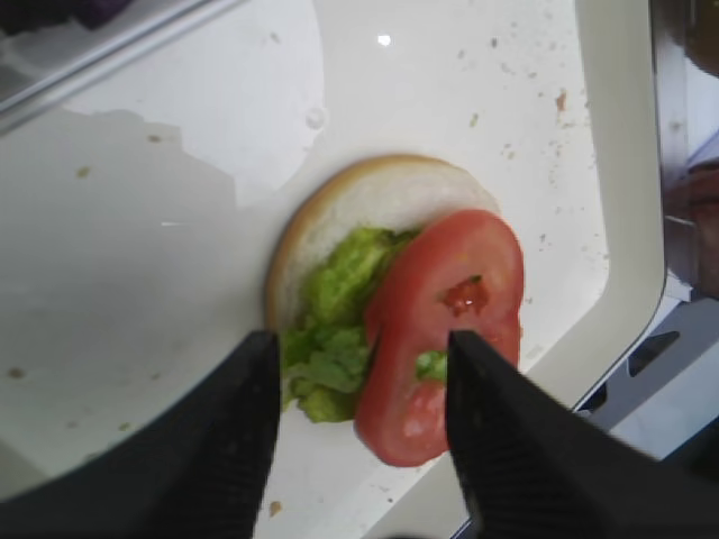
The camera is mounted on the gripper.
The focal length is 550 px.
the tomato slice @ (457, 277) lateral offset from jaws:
2.8 cm right
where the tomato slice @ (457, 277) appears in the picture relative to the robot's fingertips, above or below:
above
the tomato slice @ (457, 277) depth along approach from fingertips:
4.6 cm
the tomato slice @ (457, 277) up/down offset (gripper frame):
0.1 cm up
